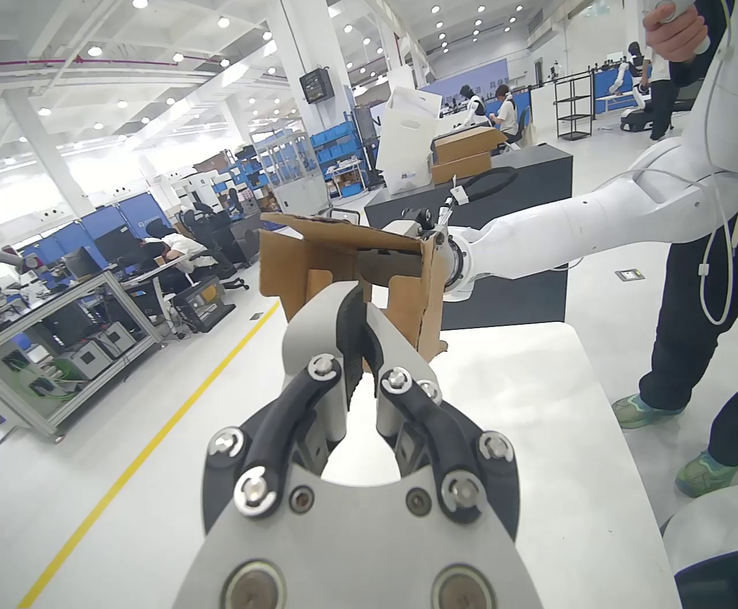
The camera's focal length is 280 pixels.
<question>distance from camera to the spot at x=102, y=321? Report lengths in feet. Answer in JSON.</question>
<answer>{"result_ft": 9.7}</answer>
<question>Is the spot at x=552, y=529 farther from the camera than the spot at x=293, y=196, or is it the other way around? Answer in JSON.</question>
<answer>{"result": "spot at x=293, y=196"}</answer>
<question>The spot at x=616, y=131 — depth? Report lengths in feet. Answer in JSON.</question>
<answer>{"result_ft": 14.9}</answer>
<question>distance camera the spot at x=558, y=402
Report lengths in feet. Answer in JSON.</question>
<answer>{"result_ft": 1.5}</answer>
<question>What distance separates the spot at x=218, y=296 from the camera? Report lengths in feet. Answer in JSON.</question>
<answer>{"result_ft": 9.9}</answer>
<question>Looking at this photo, what's the depth of the spot at x=302, y=191? Report lengths in feet. Answer in JSON.</question>
<answer>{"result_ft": 19.0}</answer>
<question>Could you work out the distance between the spot at x=616, y=131 and the spot at x=552, y=529? Report lengths in feet. Answer in JSON.</question>
<answer>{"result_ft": 23.0}</answer>
